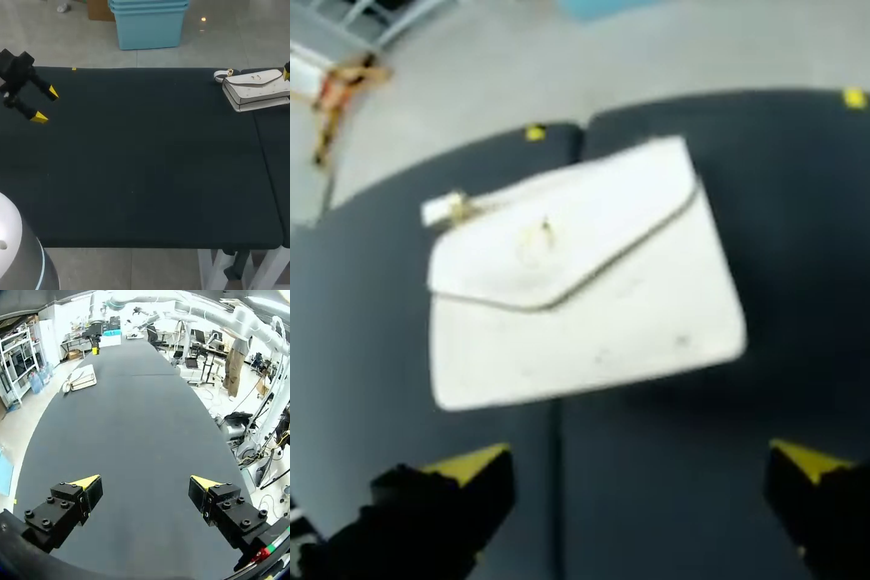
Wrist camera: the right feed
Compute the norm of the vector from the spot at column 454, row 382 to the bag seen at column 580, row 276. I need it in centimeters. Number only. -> 10.9
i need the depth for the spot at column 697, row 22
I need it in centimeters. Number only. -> 108.1
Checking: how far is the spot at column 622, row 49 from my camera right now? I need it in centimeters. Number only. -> 119.2
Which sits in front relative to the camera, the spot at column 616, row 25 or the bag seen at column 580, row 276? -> bag seen at column 580, row 276
